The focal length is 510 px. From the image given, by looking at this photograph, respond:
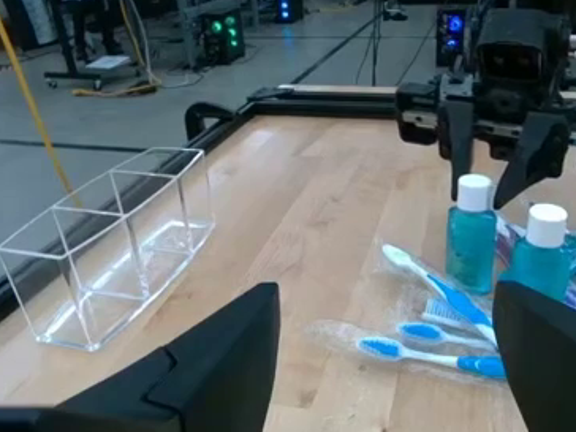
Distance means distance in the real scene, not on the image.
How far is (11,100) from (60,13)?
0.830m

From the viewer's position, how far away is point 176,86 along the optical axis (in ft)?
13.917

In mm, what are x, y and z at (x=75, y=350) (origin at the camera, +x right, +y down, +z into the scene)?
(-148, 94, 374)

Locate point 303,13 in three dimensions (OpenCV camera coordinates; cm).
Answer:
(16.5, -211.1, 530.9)

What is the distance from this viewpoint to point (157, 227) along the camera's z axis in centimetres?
52.1

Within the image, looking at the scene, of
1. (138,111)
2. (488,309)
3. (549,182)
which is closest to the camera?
(488,309)

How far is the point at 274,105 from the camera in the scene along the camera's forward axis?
806 millimetres

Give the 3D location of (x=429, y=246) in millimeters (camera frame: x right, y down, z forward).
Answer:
(126, 27, 445)

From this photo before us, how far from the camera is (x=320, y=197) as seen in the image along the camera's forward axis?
54.6cm

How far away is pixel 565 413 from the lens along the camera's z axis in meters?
0.075

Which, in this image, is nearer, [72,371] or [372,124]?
[72,371]

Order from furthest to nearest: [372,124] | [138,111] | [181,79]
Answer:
[181,79] > [138,111] > [372,124]

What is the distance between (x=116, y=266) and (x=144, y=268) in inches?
1.14

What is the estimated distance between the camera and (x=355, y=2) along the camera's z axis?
551.3 centimetres

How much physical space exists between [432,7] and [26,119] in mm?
3401

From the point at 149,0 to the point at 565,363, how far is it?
531.2 cm

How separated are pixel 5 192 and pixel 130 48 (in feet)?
8.469

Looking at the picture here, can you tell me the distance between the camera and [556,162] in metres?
0.370

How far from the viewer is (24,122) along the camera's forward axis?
3768 millimetres

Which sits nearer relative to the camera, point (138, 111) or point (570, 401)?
point (570, 401)

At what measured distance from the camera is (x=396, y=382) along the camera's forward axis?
315 mm

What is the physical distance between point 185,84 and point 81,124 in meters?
0.961

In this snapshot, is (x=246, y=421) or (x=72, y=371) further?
(x=72, y=371)
